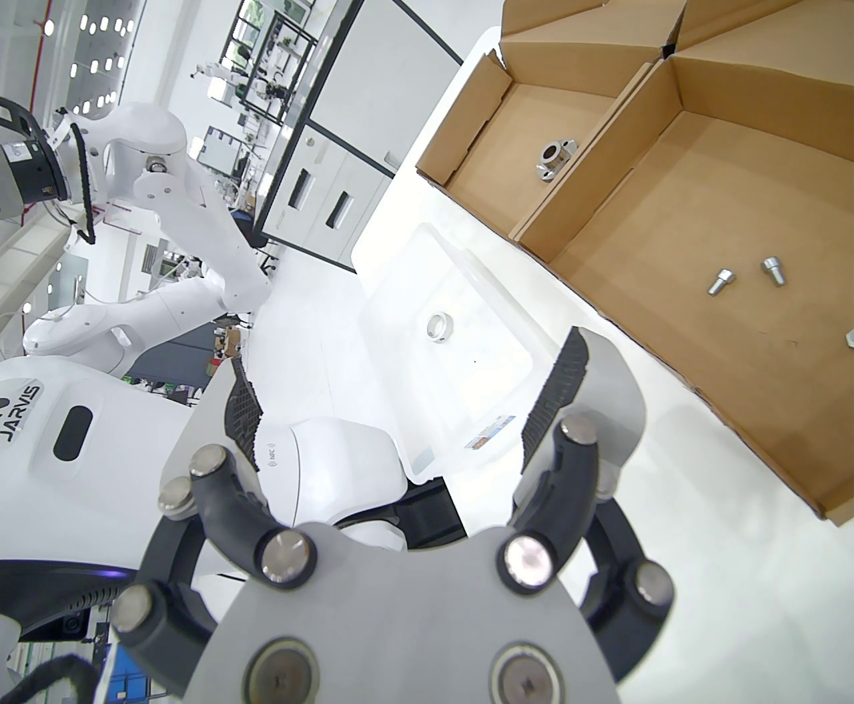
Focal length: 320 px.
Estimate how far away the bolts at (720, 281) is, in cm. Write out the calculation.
True size: about 2.4 cm
Edges: (708, 294), (731, 270)
Size in the image = sqrt((731 - 708)^2 + (294 - 270)^2) = 33 px
Depth = focal length * true size / size in the image = 320 * 2.4 / 33 = 23.3 cm
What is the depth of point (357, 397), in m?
2.242
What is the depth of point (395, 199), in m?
0.776
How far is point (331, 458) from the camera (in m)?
0.486
